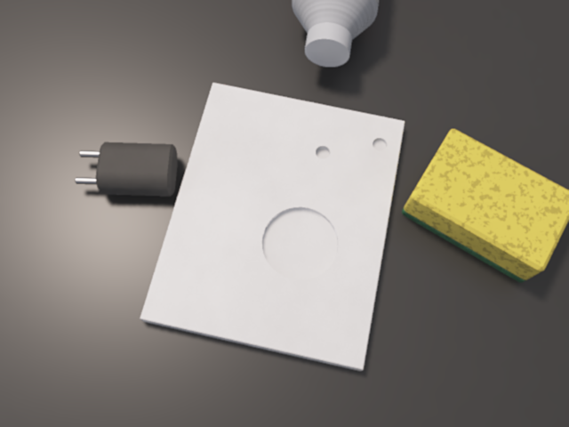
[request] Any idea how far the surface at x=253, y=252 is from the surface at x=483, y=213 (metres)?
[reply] 0.140 metres.
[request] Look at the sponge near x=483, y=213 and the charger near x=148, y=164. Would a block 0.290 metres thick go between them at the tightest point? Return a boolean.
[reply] False
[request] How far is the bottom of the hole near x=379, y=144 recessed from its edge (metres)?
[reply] 0.003 metres.
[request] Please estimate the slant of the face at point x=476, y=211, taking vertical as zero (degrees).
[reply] 90 deg.
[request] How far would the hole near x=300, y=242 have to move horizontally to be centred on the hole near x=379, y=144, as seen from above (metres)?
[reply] 0.087 metres.
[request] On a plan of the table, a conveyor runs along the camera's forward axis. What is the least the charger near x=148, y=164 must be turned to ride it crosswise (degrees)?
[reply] 1 deg.
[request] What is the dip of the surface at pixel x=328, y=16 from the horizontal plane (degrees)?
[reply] 36 deg.
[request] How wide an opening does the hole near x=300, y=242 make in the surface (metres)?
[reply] 0.048 metres.
